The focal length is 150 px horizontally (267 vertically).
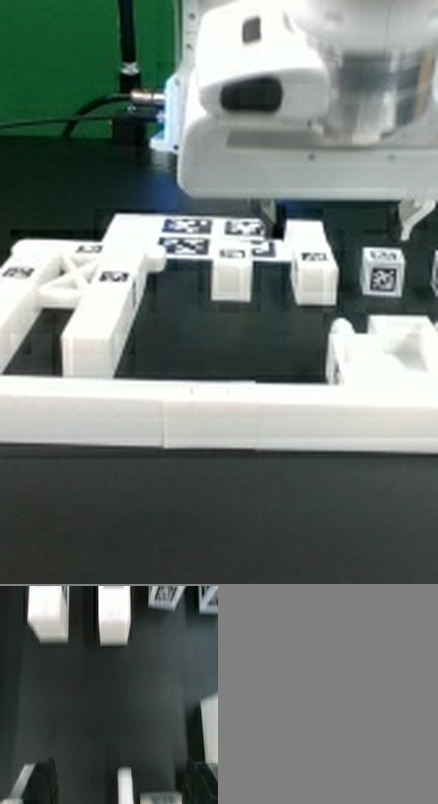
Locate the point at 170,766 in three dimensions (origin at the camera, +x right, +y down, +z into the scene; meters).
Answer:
(0.063, 0.043, 0.160)

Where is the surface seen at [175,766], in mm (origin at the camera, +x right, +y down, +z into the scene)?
(68, 43, 160)

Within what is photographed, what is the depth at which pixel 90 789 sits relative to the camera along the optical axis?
157mm

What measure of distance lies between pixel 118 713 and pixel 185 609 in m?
0.10

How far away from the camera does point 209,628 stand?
0.18 meters

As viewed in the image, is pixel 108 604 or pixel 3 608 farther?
pixel 3 608

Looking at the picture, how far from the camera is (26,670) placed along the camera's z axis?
168mm

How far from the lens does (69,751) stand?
0.16 m

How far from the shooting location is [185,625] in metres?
0.18

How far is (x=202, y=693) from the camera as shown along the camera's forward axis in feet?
0.55

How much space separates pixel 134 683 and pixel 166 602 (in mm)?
62

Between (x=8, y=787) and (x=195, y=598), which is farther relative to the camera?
(x=195, y=598)

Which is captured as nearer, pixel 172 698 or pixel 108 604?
pixel 108 604

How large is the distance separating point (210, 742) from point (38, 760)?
17.3cm

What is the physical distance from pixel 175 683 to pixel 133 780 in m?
0.07

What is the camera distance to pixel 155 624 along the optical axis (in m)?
0.17

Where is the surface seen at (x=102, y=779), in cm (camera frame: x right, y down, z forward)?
(-0.8, 5.0, 15.8)

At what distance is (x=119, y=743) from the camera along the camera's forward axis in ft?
0.53

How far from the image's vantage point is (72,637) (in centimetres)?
17.2

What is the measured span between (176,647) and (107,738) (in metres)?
0.10

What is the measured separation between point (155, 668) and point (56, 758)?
11.9cm
